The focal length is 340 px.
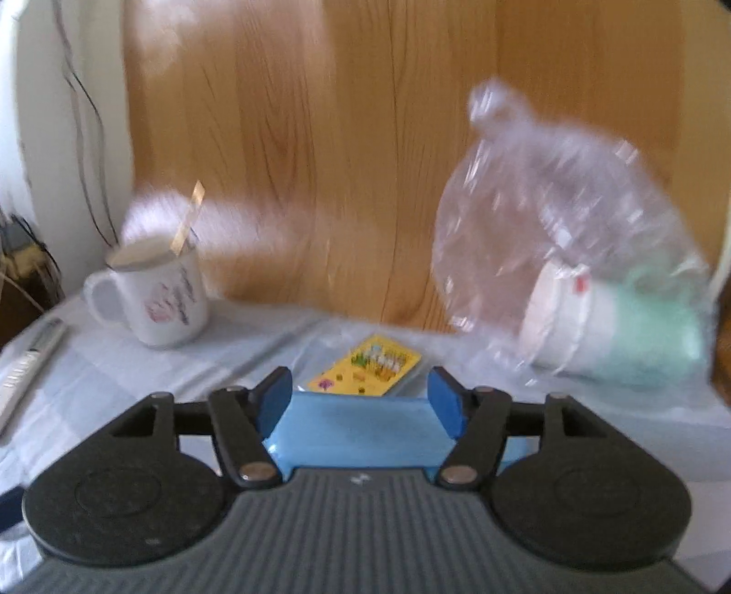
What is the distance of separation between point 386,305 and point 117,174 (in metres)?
0.498

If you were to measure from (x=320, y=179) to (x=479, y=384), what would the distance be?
248 mm

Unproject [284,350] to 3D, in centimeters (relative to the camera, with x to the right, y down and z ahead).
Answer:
(-5.9, 4.6, 27.0)

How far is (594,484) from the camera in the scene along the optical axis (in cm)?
4.5

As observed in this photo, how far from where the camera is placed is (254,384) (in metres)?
0.237

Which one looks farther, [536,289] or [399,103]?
[399,103]

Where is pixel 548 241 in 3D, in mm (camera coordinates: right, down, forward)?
(137, -37, 214)

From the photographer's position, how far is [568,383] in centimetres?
21.9

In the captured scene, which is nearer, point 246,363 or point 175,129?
point 246,363

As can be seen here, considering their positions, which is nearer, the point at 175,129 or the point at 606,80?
the point at 606,80

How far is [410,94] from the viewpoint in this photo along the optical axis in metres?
0.258

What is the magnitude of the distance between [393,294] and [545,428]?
0.266 m

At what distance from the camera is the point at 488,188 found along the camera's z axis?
0.218m

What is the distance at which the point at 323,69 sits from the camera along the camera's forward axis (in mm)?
271

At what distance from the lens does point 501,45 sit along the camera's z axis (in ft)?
0.667

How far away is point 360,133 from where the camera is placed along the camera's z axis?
296 mm

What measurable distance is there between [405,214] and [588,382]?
0.223 m

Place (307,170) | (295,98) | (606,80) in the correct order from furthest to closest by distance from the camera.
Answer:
(307,170), (295,98), (606,80)

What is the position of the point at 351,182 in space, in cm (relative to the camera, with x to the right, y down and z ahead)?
(-0.6, -11.0, 32.6)

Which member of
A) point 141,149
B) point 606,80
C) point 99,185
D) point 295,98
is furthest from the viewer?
point 99,185

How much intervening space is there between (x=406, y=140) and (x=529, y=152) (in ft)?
0.377

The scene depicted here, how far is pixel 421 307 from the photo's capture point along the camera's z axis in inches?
12.56
